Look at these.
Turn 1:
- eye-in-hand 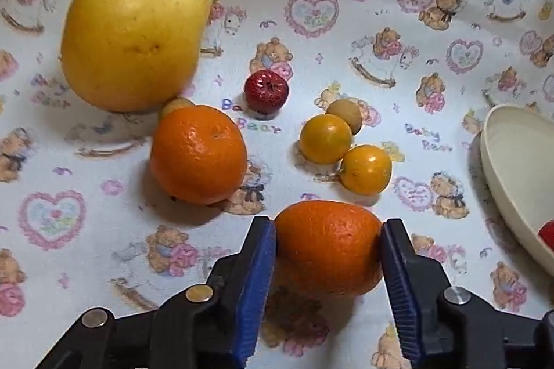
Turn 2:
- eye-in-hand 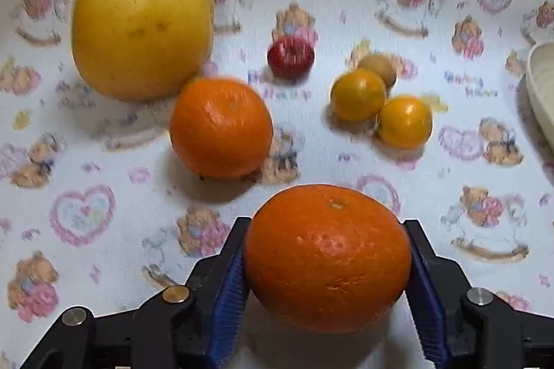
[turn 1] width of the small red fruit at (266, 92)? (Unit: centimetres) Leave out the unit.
2.8
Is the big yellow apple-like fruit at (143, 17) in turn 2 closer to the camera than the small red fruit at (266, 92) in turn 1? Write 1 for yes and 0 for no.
1
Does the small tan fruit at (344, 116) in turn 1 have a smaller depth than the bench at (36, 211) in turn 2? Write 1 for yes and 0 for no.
0
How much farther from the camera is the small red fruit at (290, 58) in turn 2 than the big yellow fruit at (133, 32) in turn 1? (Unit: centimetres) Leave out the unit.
6.5
